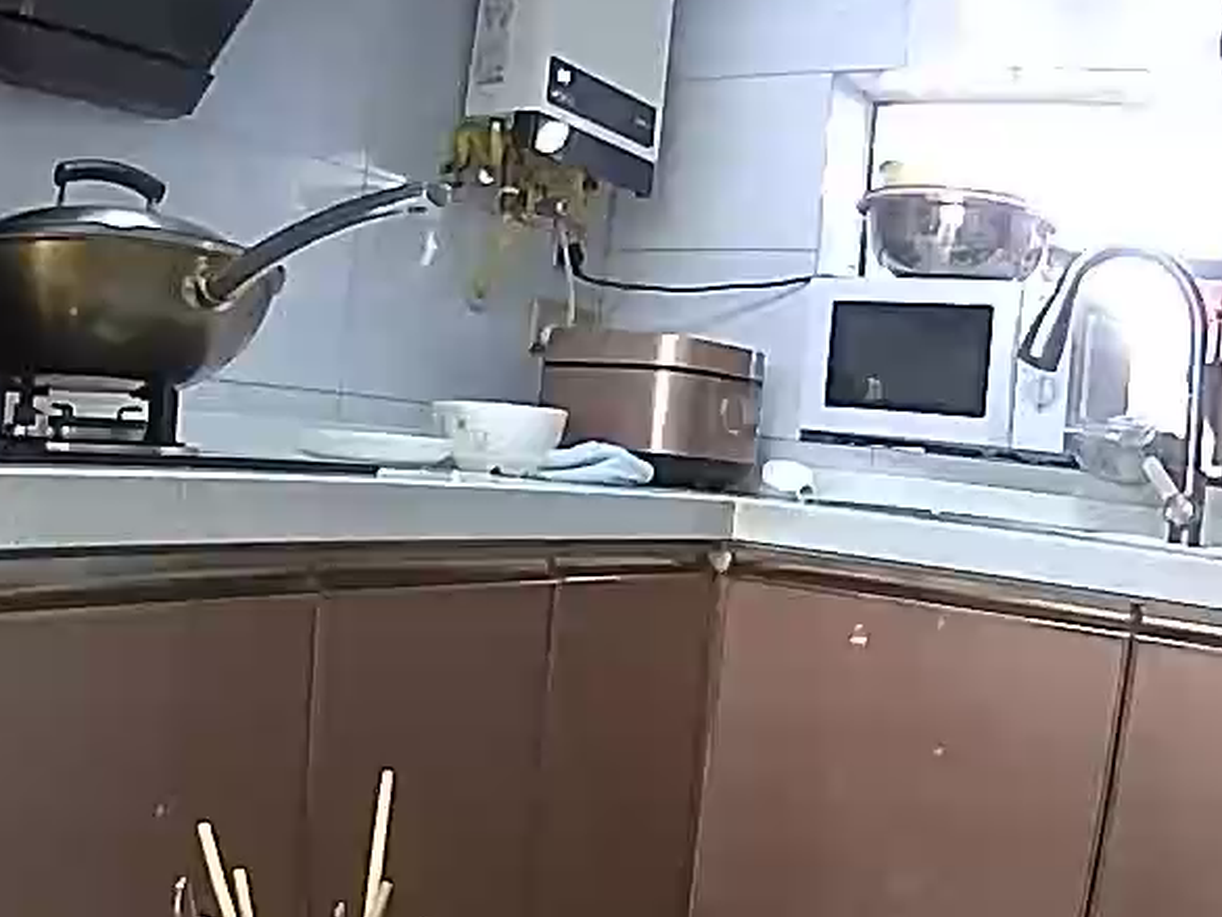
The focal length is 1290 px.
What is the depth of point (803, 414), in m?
1.882
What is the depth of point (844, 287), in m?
1.830
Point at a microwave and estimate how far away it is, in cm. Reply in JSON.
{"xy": [901, 360], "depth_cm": 179.1}
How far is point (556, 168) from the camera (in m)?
1.799
